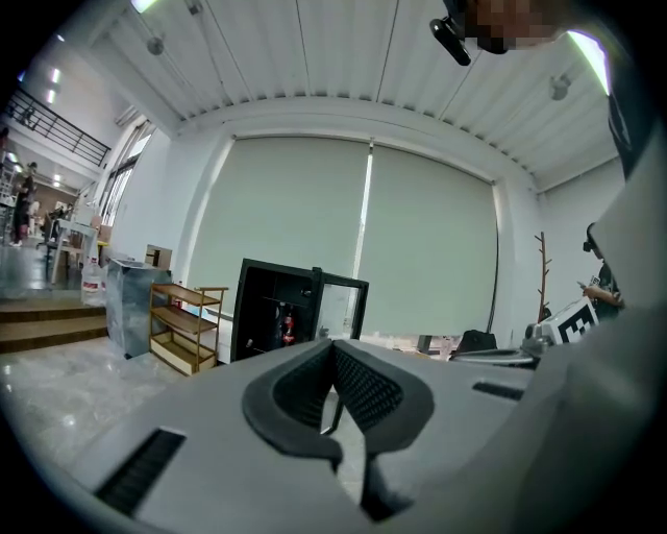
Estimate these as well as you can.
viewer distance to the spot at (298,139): 1554 millimeters.
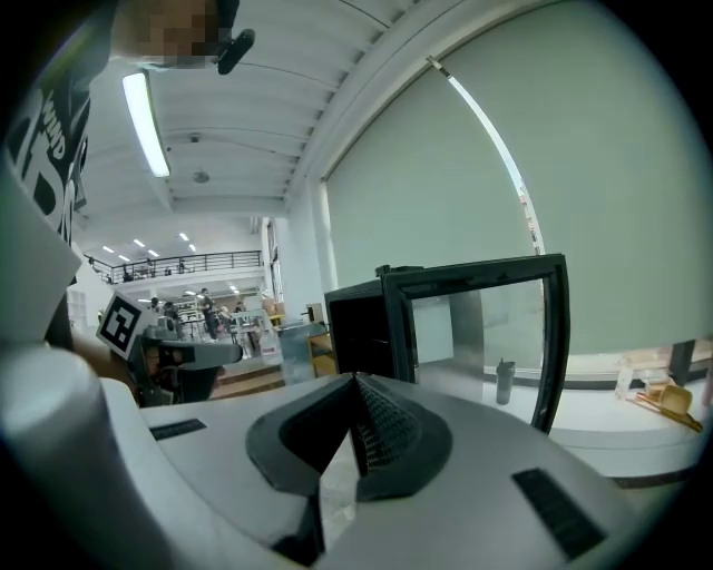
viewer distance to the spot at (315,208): 1944 millimeters.
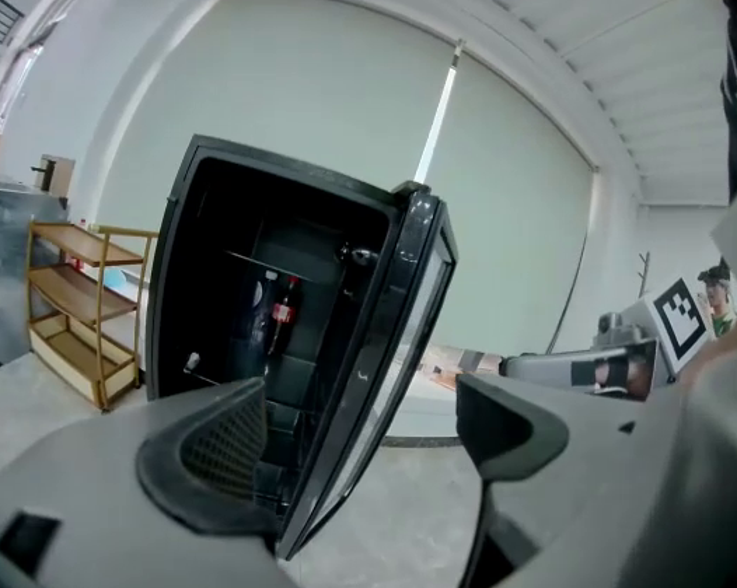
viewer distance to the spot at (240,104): 744 millimeters.
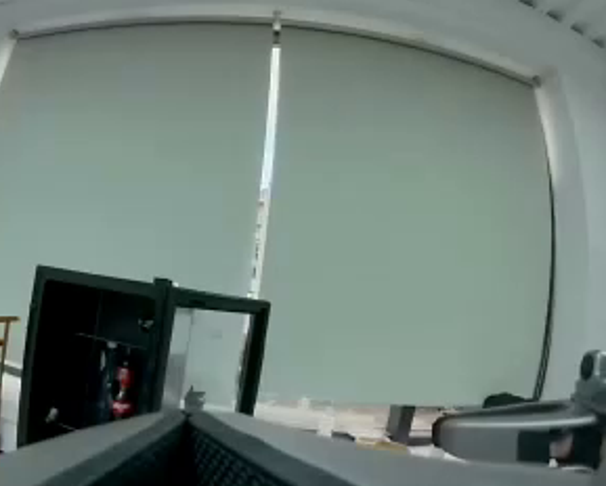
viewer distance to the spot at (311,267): 1524 millimeters.
